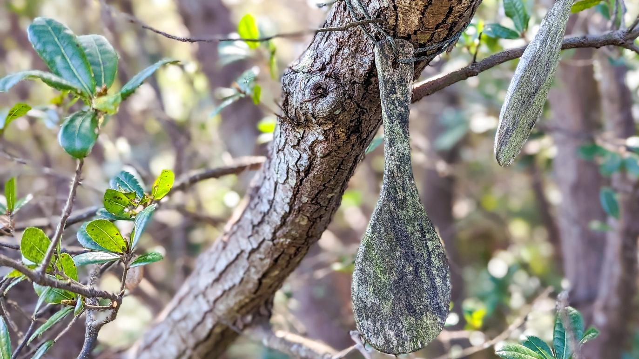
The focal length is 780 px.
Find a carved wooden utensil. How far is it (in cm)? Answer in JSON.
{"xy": [400, 233], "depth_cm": 60.8}
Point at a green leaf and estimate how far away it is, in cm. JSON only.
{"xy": [61, 53], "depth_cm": 61.4}
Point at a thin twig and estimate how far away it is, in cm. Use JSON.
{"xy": [62, 218], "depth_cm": 54.6}
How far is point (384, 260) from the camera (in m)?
0.61
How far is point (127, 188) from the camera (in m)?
0.66
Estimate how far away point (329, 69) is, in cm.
62.5
